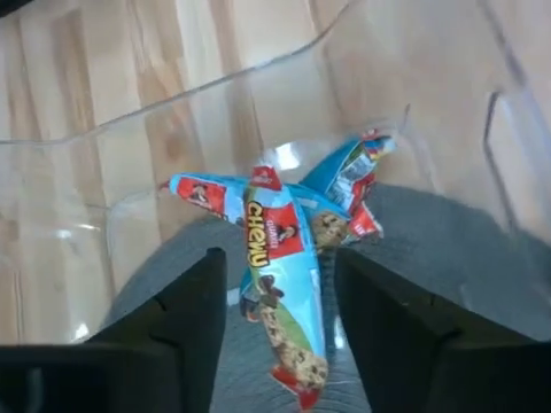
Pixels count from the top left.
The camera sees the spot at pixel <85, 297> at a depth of 272 mm.
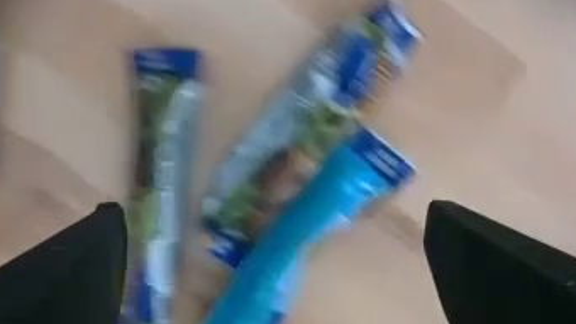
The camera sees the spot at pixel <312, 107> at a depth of 232 mm.
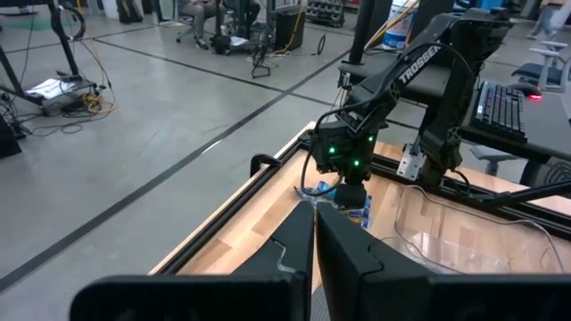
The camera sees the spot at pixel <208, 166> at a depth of 2111 mm.
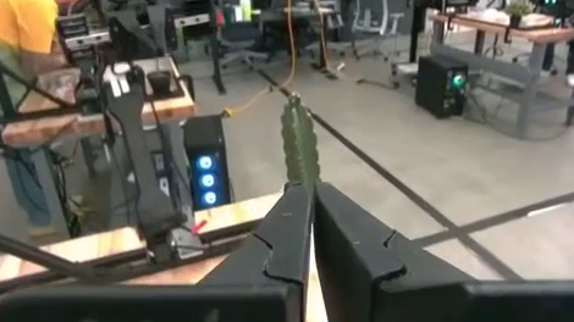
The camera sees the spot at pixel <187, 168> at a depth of 2183 mm.
